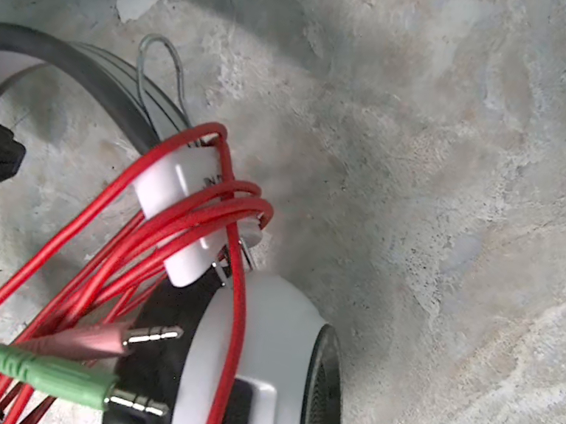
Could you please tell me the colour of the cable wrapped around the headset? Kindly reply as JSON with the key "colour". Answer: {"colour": "red"}
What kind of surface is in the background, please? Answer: A rough, mottled grey surface
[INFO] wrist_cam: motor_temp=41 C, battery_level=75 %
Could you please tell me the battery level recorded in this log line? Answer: The battery level recorded is 75 %.
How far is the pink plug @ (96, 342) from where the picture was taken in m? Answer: 0.141
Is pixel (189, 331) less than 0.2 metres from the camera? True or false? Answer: True
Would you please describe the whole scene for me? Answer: A white and black headset is seen close up against a rough grey surface. Its red cable is looped around the side of the headband, and two audio plugs, one green and one pink, stick out at the lower left. A bent metal wire loop is also visible near the headband.
